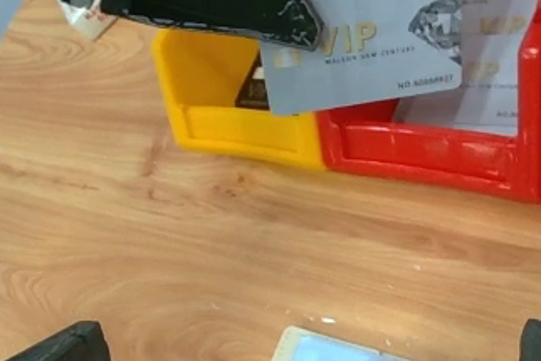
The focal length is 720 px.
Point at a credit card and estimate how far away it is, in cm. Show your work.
Location: (385, 56)
Edges: (263, 56), (459, 25)
Span in pixels = sqrt((459 - 263)**2 + (56 - 25)**2) = 198 px
Real span ~ 8.4 cm
Distance = focal length * real span / span in pixels = 720 * 8.4 / 198 = 30.5 cm
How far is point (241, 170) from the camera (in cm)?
45.8
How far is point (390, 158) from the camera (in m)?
0.352
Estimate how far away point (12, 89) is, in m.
0.670
